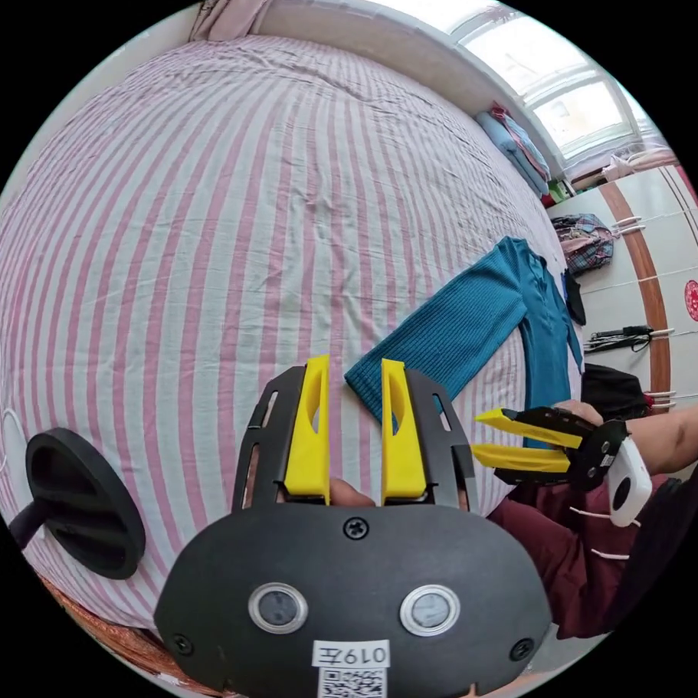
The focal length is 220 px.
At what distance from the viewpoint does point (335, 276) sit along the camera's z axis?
22.2 centimetres

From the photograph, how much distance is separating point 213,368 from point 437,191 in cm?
47.8

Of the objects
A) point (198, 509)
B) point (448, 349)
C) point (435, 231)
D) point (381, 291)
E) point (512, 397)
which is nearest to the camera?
point (198, 509)

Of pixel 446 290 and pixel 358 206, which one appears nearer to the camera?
pixel 358 206

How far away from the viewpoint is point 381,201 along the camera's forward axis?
0.265m

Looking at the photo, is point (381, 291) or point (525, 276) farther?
point (525, 276)

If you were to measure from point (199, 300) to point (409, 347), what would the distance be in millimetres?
220

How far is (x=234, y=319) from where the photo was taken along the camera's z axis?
0.167m

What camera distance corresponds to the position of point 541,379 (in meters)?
0.435

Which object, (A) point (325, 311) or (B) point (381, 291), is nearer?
(A) point (325, 311)

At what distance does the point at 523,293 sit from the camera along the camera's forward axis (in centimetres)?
43.4

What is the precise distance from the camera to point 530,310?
440 mm

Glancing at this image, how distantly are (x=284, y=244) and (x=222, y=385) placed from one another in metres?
0.144

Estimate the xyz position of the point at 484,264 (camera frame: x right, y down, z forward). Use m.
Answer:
(0.258, -0.164, 0.349)

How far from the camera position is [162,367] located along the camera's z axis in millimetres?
136

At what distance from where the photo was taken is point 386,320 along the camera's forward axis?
9.56 inches

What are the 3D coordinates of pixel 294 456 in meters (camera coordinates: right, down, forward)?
(-0.019, 0.038, 0.069)

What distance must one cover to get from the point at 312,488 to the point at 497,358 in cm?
40.9

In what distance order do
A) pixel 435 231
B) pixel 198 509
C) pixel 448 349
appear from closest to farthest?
1. pixel 198 509
2. pixel 448 349
3. pixel 435 231

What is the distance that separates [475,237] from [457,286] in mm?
189

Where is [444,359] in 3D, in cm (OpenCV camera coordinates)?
(12.7, 1.3, 27.1)

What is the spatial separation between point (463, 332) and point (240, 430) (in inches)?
12.13

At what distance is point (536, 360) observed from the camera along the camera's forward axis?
0.426 m
